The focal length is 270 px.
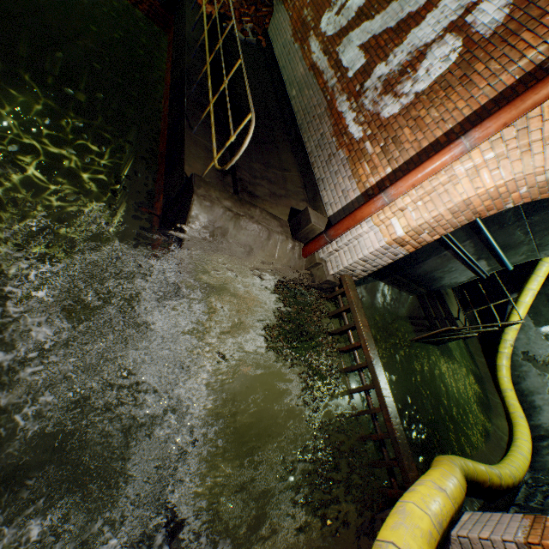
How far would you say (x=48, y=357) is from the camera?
5.56 m

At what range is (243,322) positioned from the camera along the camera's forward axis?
12.1ft

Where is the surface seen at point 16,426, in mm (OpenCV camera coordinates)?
(-4593, 2713, 4891)

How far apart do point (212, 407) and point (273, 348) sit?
1078mm

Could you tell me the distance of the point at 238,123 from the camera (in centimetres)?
541

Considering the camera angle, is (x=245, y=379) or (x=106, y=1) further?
(x=106, y=1)

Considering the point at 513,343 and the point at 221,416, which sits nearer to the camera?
the point at 221,416

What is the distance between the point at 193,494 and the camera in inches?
88.3

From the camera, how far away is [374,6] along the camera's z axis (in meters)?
5.21

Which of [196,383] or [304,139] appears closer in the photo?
[196,383]

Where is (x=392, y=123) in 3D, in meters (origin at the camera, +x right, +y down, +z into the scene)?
(1.83, -2.34, 4.27)

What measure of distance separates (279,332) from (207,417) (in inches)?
57.5

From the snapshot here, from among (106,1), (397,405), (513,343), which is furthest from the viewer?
(513,343)

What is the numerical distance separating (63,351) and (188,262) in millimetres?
4536

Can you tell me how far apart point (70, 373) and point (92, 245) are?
3.15 meters

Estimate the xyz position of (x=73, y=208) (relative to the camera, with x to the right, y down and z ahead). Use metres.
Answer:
(-5.42, -1.77, 7.40)

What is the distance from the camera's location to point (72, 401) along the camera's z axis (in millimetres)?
5176

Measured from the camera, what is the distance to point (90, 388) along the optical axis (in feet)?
17.9

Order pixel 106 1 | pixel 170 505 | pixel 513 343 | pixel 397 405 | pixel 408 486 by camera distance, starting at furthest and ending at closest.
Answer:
pixel 513 343 → pixel 106 1 → pixel 397 405 → pixel 408 486 → pixel 170 505

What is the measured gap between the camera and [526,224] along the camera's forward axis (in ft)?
17.1

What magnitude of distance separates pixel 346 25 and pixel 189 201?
548 centimetres

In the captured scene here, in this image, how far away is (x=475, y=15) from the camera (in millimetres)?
3707

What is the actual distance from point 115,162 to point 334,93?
677 centimetres
